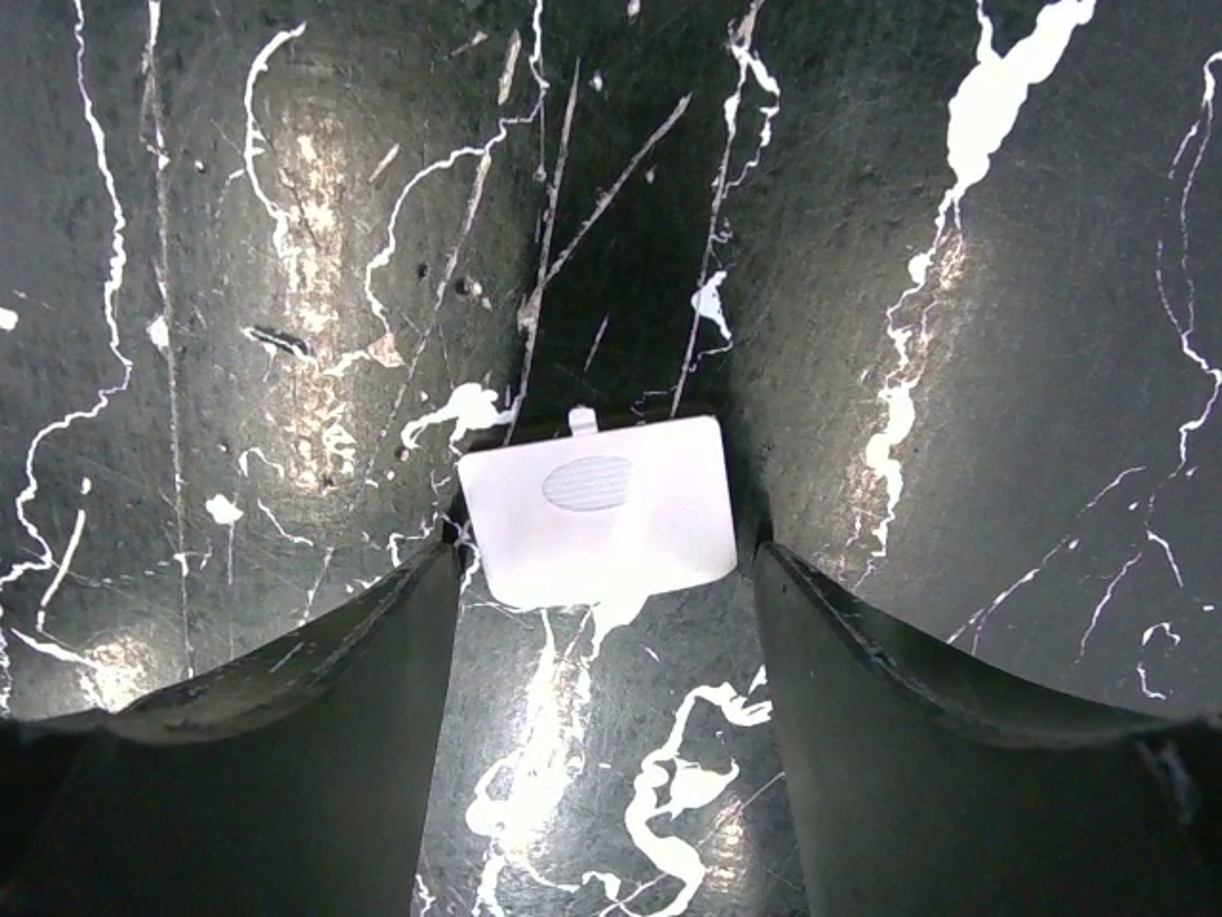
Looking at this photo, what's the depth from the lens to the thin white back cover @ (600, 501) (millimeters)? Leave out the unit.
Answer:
140
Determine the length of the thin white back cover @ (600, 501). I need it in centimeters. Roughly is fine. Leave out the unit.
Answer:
5
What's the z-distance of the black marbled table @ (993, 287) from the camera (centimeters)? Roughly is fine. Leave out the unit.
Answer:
13
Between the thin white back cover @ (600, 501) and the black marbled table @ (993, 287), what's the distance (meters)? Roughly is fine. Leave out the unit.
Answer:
0.08
